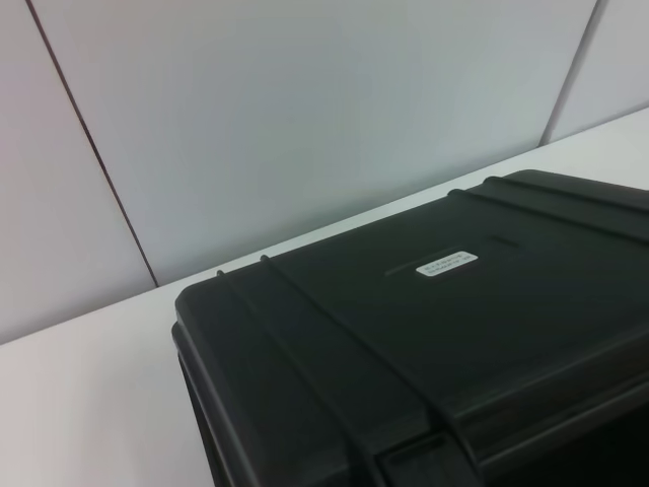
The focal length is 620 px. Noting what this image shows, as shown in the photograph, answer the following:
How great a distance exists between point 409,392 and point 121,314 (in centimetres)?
31.9

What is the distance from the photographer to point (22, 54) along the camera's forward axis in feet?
1.117

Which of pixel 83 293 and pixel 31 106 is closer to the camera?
pixel 31 106

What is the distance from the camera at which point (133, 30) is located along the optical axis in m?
0.357

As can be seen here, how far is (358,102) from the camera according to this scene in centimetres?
47.3

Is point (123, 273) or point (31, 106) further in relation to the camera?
point (123, 273)

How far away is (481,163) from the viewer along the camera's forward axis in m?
0.604

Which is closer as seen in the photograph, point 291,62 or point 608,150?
point 291,62

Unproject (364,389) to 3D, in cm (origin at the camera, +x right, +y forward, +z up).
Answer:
(1.7, 26.5, -5.9)

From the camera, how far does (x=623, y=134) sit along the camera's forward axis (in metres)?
0.621

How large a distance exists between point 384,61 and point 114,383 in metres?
0.309

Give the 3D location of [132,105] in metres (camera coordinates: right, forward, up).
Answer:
(-0.119, 0.388, 0.091)

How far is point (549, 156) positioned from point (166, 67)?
0.384 meters

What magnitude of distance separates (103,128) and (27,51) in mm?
64

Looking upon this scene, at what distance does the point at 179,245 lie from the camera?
503mm

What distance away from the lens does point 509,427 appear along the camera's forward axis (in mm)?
247

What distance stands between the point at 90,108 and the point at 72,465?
0.756 feet

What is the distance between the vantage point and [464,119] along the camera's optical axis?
0.545 meters

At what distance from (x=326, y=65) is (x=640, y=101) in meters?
0.394

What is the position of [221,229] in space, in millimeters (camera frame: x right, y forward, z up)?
(-84, 511, 18)

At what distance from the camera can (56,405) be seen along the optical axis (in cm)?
44.8
